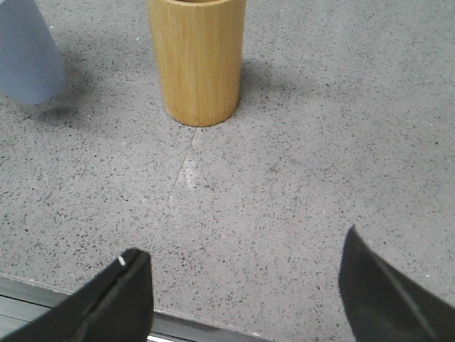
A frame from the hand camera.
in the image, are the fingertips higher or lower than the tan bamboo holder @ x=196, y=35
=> Lower.
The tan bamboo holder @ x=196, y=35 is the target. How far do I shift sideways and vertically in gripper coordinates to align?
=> Left by 3.5 cm / up by 6.9 cm.
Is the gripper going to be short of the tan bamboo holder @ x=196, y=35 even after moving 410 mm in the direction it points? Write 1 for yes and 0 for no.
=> 0
